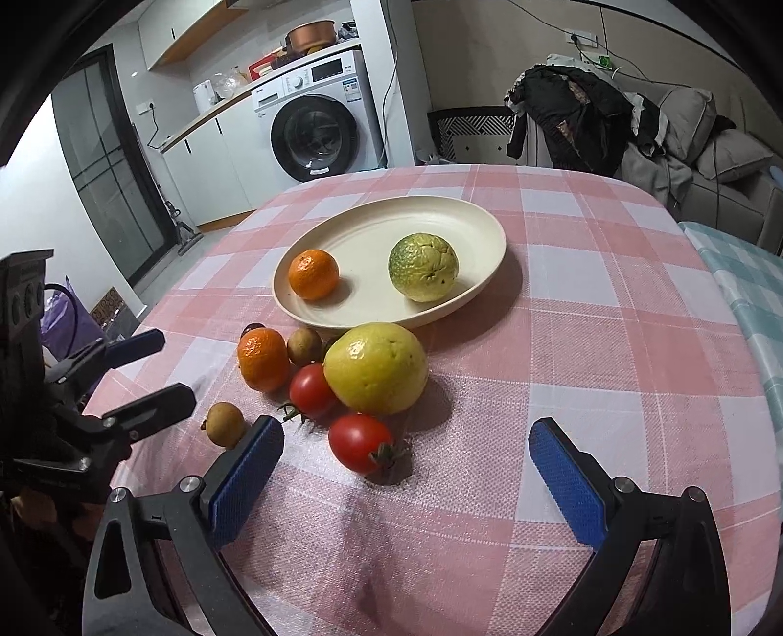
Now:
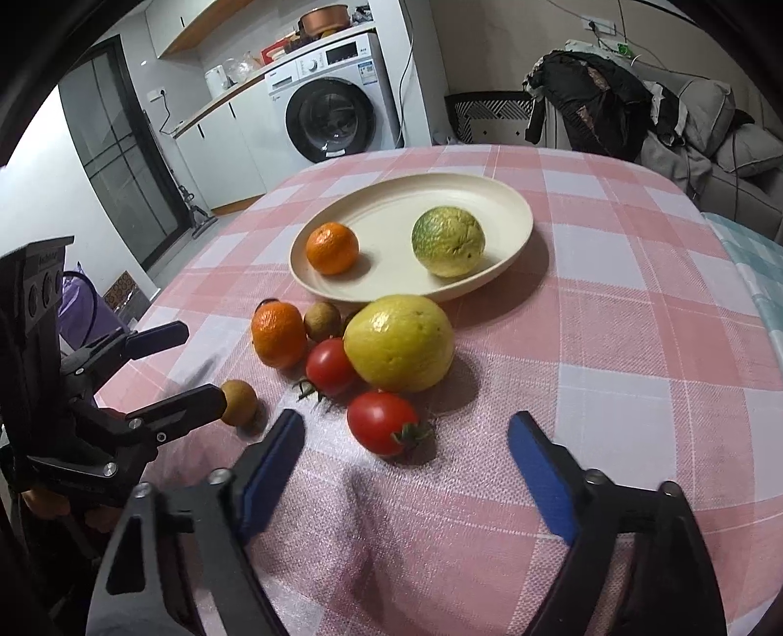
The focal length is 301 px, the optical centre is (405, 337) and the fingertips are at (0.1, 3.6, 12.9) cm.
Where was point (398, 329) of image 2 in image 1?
[373, 356]
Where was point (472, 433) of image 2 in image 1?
[445, 451]
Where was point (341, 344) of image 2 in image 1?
[321, 369]
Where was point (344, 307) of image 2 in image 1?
[324, 333]
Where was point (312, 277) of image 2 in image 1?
[295, 302]
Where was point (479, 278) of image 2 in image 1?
[452, 303]
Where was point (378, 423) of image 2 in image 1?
[356, 444]
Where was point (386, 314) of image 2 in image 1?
[362, 343]
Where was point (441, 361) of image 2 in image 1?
[414, 385]
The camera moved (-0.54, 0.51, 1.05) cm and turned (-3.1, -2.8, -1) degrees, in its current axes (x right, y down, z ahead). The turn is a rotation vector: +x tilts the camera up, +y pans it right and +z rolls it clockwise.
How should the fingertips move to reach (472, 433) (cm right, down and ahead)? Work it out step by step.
Match in image 1: (445, 451)
Lens distortion: small
Without the rotation = (445, 451) rotated by (3.1, 2.8, 1) degrees = (457, 434)
Parallax in x = 457 - 472 = -15 px
Pixels from centre = 457 - 405 = 52 px
Depth = (focal length * move right - pixels from centre * move ahead) / parallax = (301 * (-0.54) - 52 * 1.05) / (-15) = (-162.54 - 54.6) / (-15) = -217.14 / (-15) = 14.5 cm
Right of the camera: about 3.4 cm
Down from the camera: about 4.9 cm
Offset = (right, down, depth) - fingertips = (3.4, 4.9, 14.5) - (0.1, 3.6, 12.9) = (3.3, 1.3, 1.6) cm
Would closing now pinch that exact spot? maybe
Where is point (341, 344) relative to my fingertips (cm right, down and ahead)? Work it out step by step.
Match in image 1: (321, 369)
Lens distortion: small
Without the rotation = (321, 369) rotated by (3.1, 2.8, 1) degrees = (337, 351)
Parallax in y = 351 - 344 = 7 px, too small to triangulate
Depth by eye: about 16.1 cm
Right of the camera = (x - centre x) * depth / focal length = (341 - 405) * 16.1 / 301 = -3.4 cm
Down from the camera = (y - centre y) * depth / focal length = (344 - 337) * 16.1 / 301 = 0.4 cm
Offset = (right, down, depth) - fingertips = (-3.4, 0.4, 16.1) - (0.1, 3.6, 12.9) = (-3.5, -3.2, 3.2) cm
Would closing now pinch that exact spot? no
